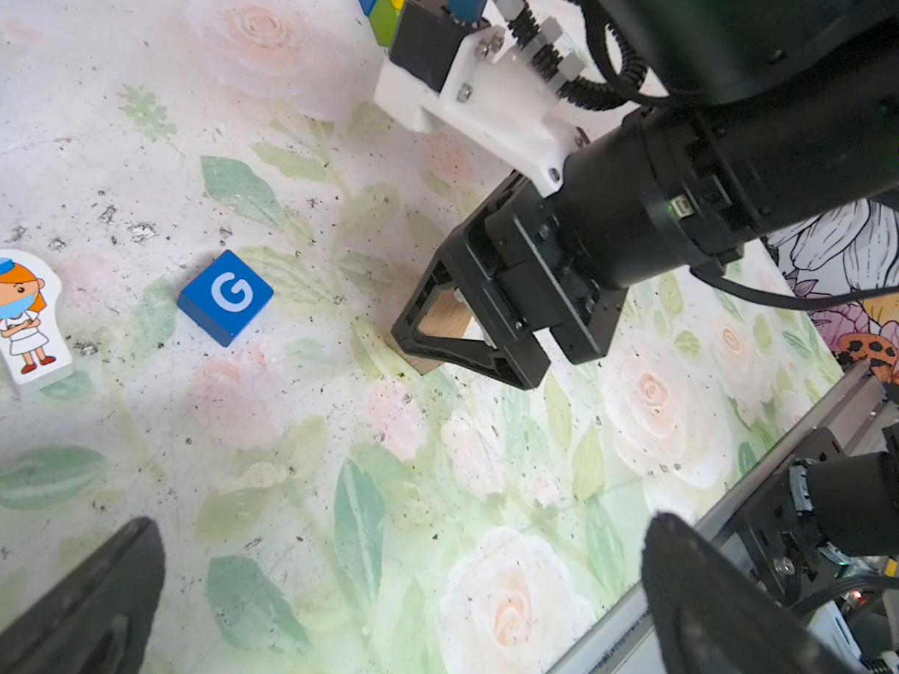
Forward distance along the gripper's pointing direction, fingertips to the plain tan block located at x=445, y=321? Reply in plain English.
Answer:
Around 153 millimetres forward.
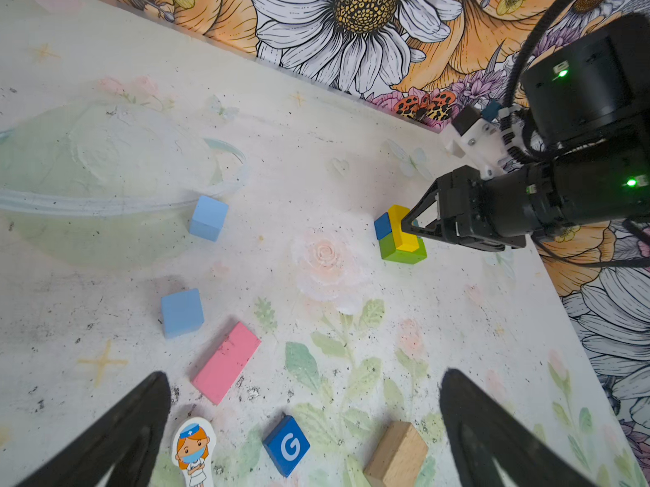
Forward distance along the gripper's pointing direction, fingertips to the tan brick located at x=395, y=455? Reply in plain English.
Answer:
Around 85 millimetres forward.
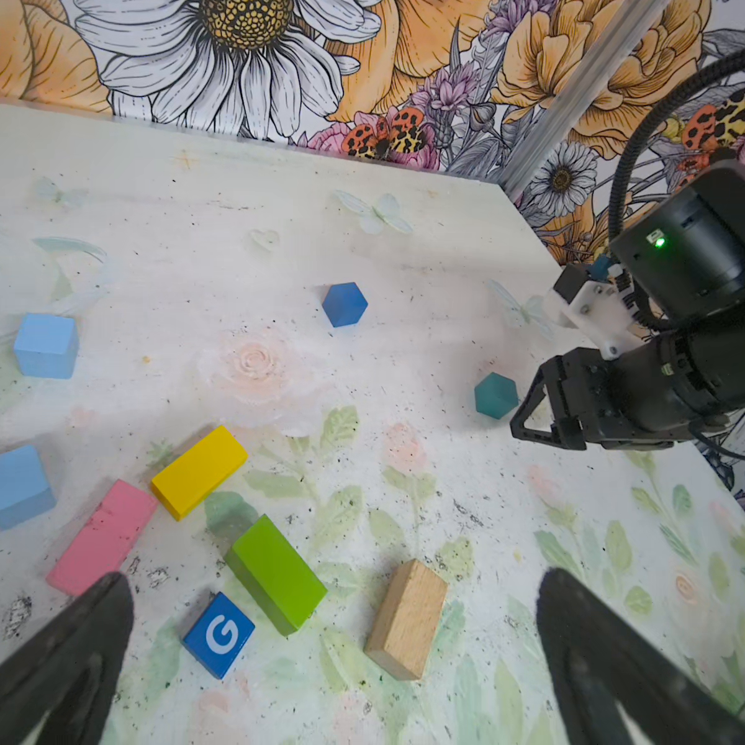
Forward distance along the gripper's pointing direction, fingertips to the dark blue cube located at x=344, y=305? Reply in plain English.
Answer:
Around 333 millimetres forward.
